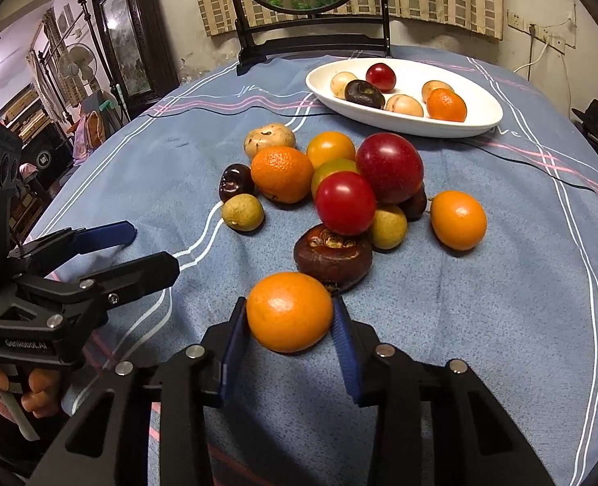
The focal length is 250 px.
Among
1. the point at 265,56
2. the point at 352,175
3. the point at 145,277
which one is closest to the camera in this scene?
the point at 145,277

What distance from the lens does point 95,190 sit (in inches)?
10.21

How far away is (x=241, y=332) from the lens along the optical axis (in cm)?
9.7

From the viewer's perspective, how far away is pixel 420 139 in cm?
20.8

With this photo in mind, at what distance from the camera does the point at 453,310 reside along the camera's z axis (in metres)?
0.11

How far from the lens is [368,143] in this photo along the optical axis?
0.403 ft

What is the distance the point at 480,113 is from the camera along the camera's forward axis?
0.22 meters

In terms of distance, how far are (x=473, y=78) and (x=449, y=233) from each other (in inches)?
17.18

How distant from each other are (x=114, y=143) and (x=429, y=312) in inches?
19.85

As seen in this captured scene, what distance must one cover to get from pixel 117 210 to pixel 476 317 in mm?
320

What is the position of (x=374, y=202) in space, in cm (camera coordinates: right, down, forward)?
(3.7, -2.0, 11.8)

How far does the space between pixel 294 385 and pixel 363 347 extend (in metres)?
0.04

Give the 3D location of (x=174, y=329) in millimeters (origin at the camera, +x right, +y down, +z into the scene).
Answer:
(-71, 50, 124)

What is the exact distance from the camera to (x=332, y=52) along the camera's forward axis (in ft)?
1.57

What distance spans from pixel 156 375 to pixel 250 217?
0.11 metres

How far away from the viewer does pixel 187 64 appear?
3.945 feet

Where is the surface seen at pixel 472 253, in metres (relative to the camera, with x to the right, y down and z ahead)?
(0.111, 0.007, 0.132)

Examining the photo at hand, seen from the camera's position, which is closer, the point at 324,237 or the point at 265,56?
the point at 324,237

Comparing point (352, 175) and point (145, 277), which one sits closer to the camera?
point (145, 277)

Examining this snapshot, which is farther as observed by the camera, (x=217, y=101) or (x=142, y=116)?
(x=142, y=116)

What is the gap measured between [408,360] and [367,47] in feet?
1.95

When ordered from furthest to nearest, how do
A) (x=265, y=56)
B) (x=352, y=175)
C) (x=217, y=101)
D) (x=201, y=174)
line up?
(x=265, y=56), (x=217, y=101), (x=201, y=174), (x=352, y=175)

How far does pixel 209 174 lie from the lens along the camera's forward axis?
0.21m
